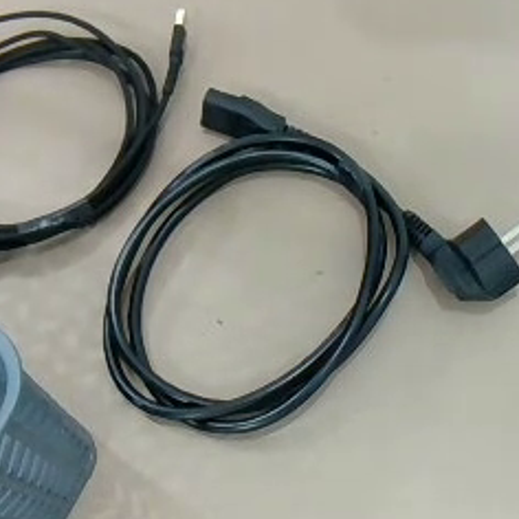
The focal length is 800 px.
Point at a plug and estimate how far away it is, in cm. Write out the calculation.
Pixel: (473, 264)
Edge pixels: (467, 300), (470, 225)
Apparent size = √((470 − 467)² + (300 − 225)²) = 75 px
Real size ≈ 3.6 cm
Depth = focal length × real size / apparent size = 800 × 3.6 / 75 = 38.4 cm
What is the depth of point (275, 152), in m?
0.411
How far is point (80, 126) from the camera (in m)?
0.441
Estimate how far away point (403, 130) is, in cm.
42.4
